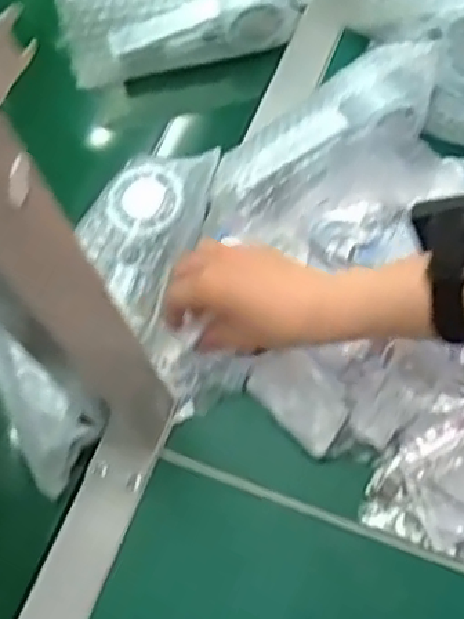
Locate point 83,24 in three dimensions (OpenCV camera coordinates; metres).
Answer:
(-0.121, -0.232, 0.636)

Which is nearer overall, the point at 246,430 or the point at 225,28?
the point at 246,430

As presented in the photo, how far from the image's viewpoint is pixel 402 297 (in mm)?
456

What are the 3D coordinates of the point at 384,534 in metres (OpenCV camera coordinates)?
(0.100, 0.144, 0.535)

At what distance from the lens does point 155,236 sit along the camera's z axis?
1.888 feet

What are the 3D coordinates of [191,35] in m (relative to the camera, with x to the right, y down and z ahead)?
(-0.036, -0.238, 0.675)

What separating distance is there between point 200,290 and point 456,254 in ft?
0.523

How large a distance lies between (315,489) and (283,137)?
0.246m

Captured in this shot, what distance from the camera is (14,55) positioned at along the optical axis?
26.4cm

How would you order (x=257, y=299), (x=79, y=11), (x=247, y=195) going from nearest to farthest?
(x=257, y=299)
(x=247, y=195)
(x=79, y=11)

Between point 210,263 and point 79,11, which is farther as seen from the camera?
point 79,11

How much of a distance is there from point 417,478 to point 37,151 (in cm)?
62.0

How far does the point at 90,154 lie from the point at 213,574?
0.547 m

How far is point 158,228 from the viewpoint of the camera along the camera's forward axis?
1.891ft

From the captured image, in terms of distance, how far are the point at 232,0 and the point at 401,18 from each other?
0.144 meters

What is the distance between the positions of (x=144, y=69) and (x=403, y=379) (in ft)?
1.182

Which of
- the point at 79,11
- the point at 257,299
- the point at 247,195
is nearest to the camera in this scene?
the point at 257,299

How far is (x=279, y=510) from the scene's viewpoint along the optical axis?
55.4cm

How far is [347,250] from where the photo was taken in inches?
22.73

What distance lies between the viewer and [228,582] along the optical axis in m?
0.570

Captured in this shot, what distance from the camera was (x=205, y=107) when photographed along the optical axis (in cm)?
75.9

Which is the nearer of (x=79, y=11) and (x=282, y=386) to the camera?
(x=282, y=386)

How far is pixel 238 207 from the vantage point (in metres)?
0.562
